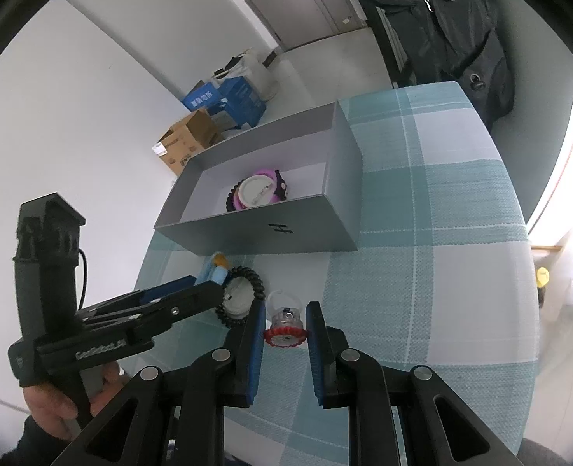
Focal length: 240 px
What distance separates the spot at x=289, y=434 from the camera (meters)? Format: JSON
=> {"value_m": 0.115}
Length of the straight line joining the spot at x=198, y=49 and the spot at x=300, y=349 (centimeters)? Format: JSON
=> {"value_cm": 177.4}
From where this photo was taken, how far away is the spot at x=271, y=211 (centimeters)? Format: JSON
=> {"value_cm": 14.0}
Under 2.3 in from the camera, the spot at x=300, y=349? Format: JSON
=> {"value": false}
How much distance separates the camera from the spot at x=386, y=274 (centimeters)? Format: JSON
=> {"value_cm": 14.2}
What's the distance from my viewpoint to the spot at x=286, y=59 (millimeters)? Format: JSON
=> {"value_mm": 1731}
